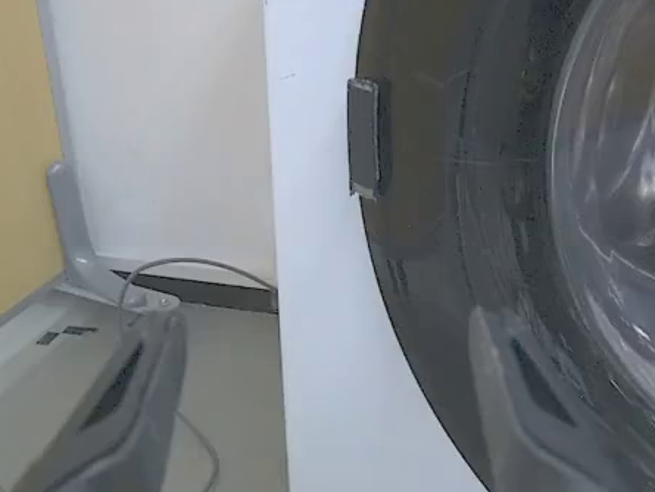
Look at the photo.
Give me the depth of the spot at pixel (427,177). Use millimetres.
380
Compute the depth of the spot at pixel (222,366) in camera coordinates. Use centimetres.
103.6
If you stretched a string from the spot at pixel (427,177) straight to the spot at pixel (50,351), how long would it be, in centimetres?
87.3
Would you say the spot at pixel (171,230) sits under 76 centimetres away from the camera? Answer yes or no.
No.
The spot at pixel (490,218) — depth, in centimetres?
39.3
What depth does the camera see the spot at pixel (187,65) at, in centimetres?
103.0
